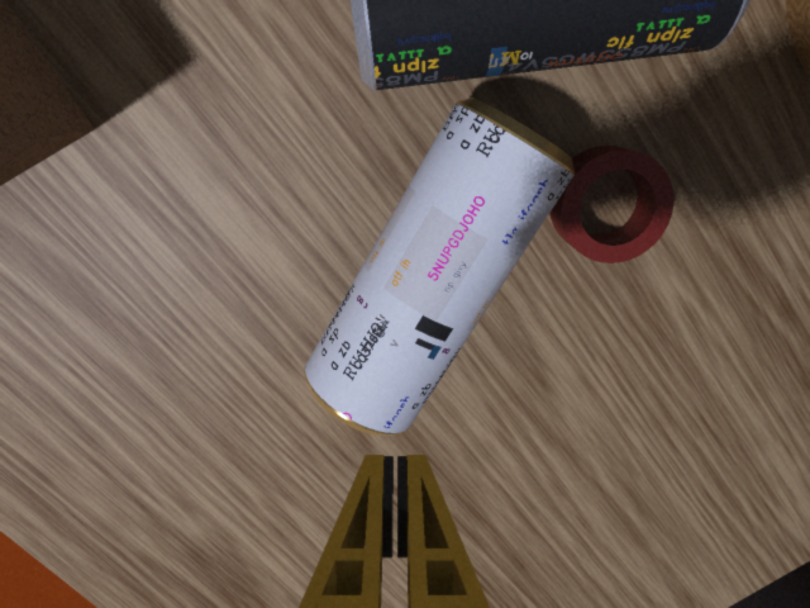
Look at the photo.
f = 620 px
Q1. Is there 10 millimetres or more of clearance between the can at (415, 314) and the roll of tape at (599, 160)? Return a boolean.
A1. false

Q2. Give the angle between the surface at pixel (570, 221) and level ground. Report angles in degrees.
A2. 1

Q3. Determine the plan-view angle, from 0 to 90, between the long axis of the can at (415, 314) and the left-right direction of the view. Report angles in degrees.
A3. 60

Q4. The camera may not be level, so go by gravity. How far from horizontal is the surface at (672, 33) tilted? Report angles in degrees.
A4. 48

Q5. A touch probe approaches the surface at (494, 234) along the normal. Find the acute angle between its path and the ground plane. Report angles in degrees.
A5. 77

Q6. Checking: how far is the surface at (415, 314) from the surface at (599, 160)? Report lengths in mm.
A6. 99

